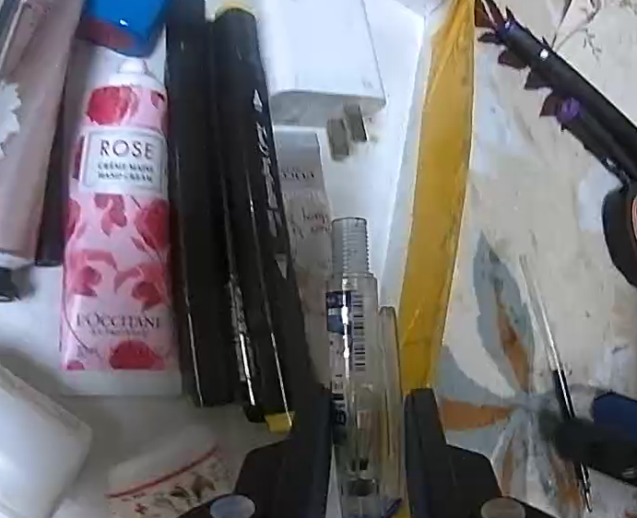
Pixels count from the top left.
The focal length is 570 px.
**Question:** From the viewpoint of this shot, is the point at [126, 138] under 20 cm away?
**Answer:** Yep

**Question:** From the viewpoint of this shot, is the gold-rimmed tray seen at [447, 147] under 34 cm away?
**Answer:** Yep

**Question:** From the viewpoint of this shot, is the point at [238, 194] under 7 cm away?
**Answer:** Nope

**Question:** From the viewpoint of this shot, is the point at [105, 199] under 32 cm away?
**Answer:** Yep

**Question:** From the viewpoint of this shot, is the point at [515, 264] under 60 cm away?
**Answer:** Yep

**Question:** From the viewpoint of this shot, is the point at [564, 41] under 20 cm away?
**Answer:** Nope

